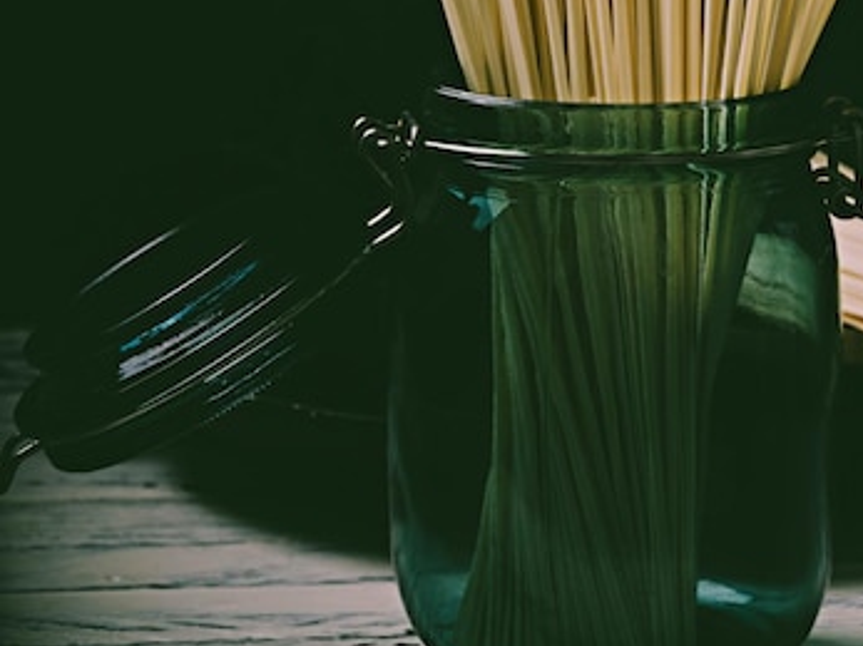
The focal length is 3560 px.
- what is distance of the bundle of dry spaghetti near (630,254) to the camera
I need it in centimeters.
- 91.6 centimeters
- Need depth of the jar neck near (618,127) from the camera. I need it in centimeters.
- 91.6 centimeters
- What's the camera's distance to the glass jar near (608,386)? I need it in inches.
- 36.0 inches
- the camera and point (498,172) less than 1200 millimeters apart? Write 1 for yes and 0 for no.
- 1
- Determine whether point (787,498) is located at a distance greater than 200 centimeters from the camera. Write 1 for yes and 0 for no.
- 0
